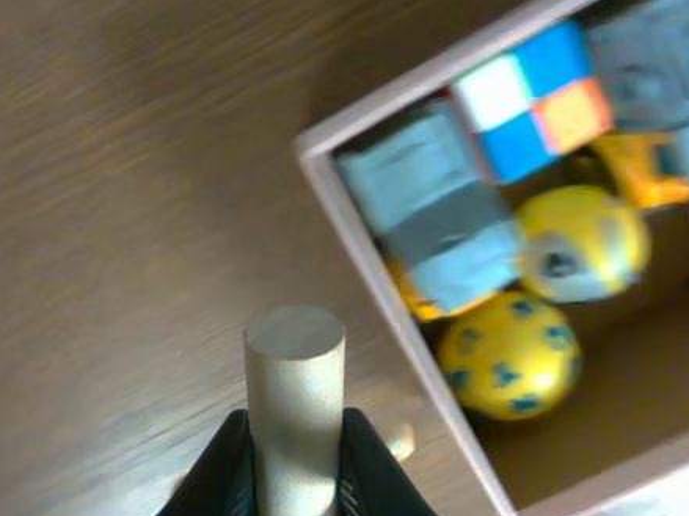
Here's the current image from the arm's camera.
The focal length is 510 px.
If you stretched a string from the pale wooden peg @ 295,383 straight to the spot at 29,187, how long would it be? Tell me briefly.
Estimated: 24.1 cm.
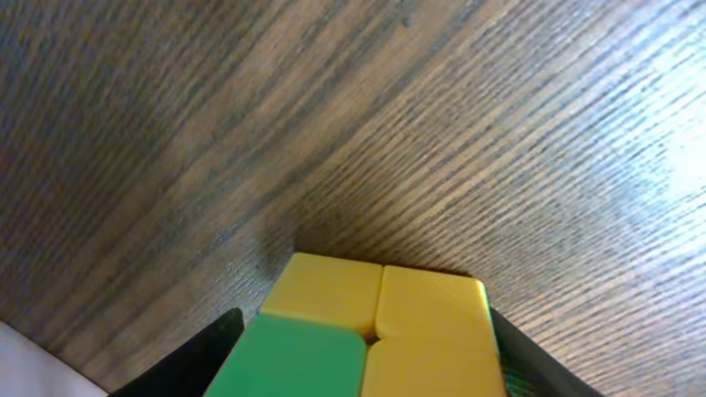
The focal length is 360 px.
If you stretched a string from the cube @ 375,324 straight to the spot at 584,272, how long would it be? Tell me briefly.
Estimated: 5.4 cm.
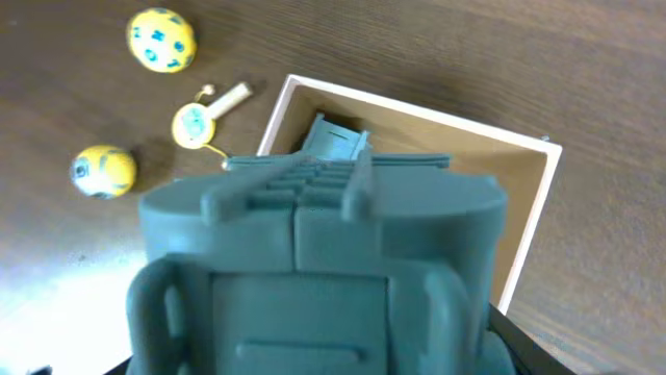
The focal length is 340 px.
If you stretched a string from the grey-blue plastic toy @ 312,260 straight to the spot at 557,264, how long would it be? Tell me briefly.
Estimated: 30.1 cm.
